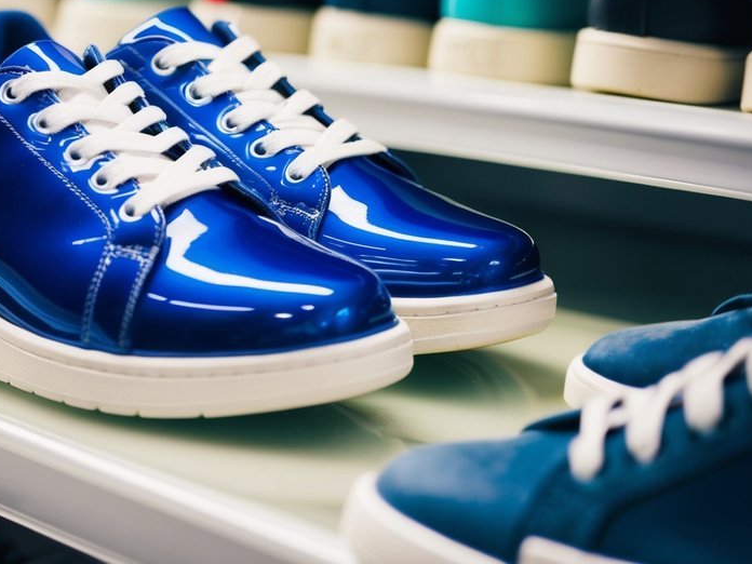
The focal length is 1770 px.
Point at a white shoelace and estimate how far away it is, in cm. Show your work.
Pixel: (268, 104)
Edge pixels: (169, 47), (373, 153)
Span in the image = √((373 − 169)² + (153 − 47)²) = 230 px
True span ≈ 9.6 cm
Distance from the camera = focal length × true span ÷ span in the image = 1770 × 9.6 ÷ 230 = 73.9 cm
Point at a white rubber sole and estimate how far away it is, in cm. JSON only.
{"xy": [90, 368], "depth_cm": 65.2}
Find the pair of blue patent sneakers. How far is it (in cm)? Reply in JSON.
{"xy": [149, 229], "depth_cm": 64.9}
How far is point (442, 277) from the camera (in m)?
0.692
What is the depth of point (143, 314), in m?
0.639
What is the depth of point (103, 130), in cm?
67.6
